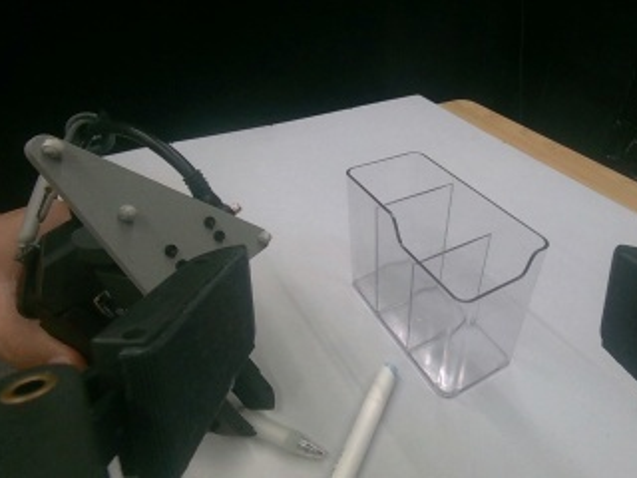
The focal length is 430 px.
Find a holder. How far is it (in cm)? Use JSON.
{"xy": [448, 269], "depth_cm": 26.6}
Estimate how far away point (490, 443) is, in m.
0.248
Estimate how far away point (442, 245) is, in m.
0.314
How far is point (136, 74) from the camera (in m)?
0.750
